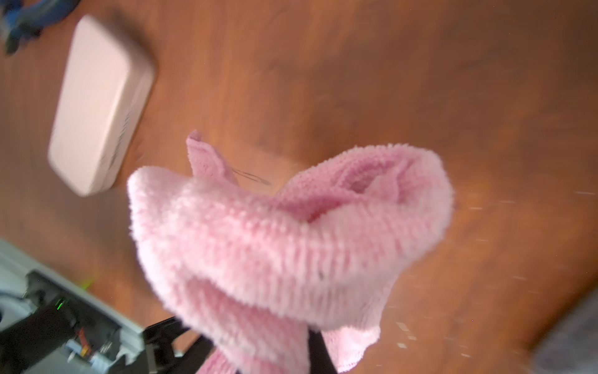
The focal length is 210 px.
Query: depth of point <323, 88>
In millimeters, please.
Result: 163 millimeters.
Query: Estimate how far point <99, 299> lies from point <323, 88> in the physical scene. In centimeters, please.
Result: 40.8 centimeters.
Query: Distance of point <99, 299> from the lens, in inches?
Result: 12.1 inches.
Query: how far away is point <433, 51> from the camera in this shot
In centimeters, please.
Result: 14.0 centimeters.
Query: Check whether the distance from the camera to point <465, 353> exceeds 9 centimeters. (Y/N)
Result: Y.
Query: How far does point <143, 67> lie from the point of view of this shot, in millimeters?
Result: 195 millimeters.
